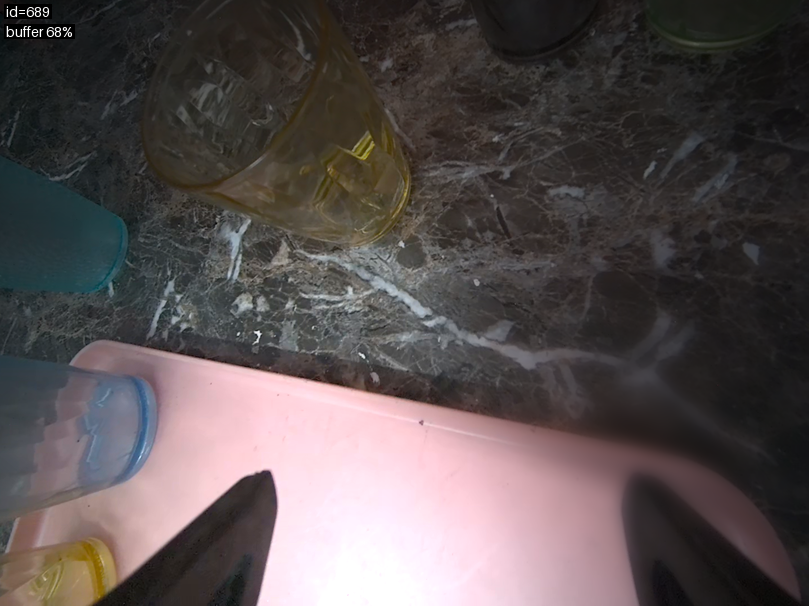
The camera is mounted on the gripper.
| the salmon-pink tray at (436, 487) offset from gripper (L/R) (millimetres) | 3 left |
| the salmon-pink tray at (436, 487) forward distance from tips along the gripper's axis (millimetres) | 47 |
